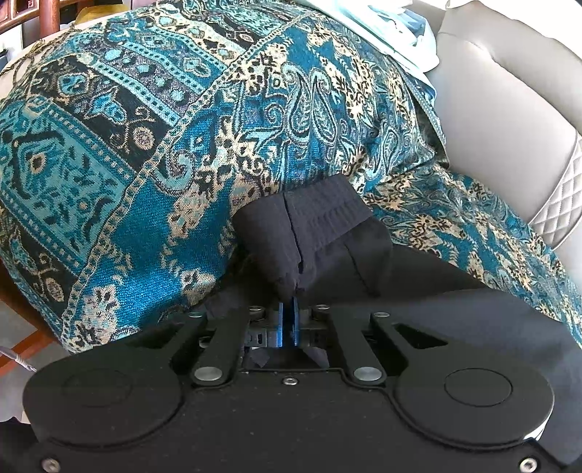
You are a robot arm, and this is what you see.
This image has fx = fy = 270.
the surface at (402, 195) distance from lens	31.7 cm
camera-to-surface at (238, 104) distance	17.7 cm
the surface at (384, 190) depth from viewpoint	31.8 cm
the surface at (123, 130) camera distance	12.7 cm
viewer distance to the surface at (322, 65)	23.3 cm
est. distance the surface at (238, 104) to the surface at (384, 190)	21.1 cm
straight-line distance the surface at (400, 159) to the surface at (322, 65)	17.1 cm
